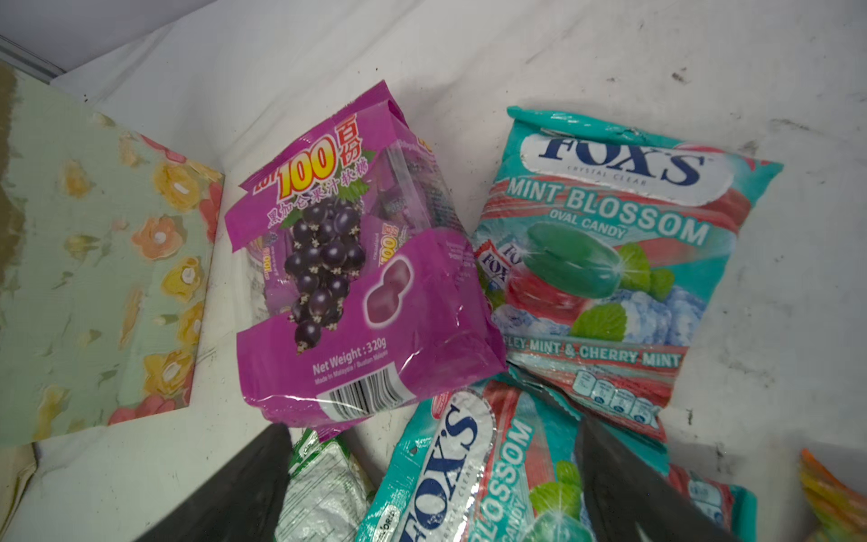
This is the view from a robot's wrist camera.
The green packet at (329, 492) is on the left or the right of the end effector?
left
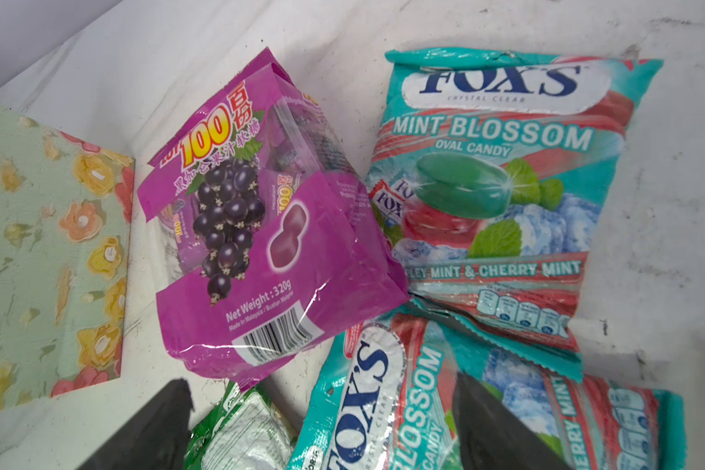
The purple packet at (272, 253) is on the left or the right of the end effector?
left
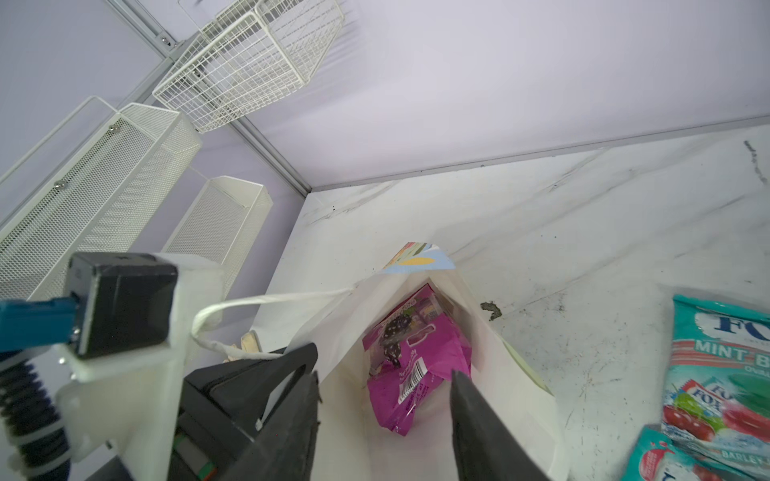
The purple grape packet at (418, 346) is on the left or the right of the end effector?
right
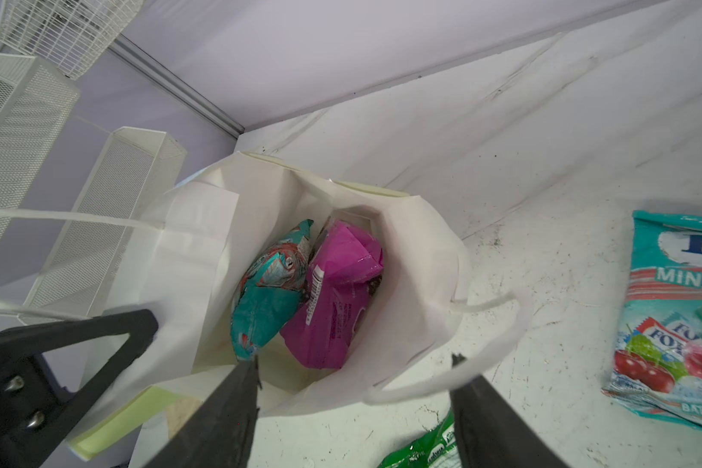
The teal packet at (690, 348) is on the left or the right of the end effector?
right
